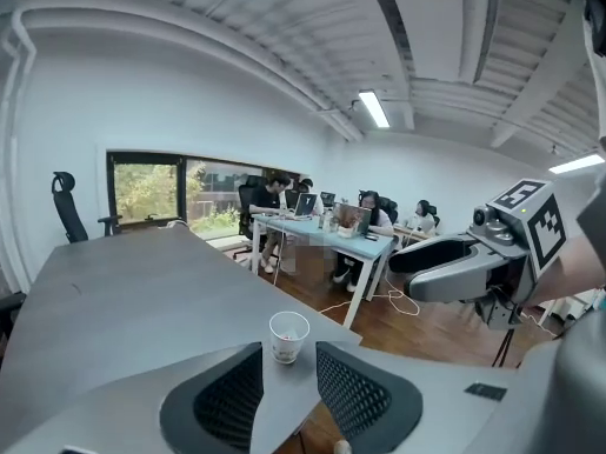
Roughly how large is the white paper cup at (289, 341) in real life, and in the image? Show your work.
Physical span ≈ 10.1 cm
Edges: (289, 312), (289, 364)
Span in pixels = 364 - 312 = 52 px
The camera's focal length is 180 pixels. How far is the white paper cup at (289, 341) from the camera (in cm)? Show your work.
Distance from the camera = focal length · physical span / span in pixels = 180 · 10.1 / 52 = 35.0 cm
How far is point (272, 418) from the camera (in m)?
0.21
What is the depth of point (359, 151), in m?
3.87
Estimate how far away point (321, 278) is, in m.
2.25
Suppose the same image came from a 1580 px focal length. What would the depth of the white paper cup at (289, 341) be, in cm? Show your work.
Distance from the camera = focal length · physical span / span in pixels = 1580 · 10.1 / 52 = 306.9 cm
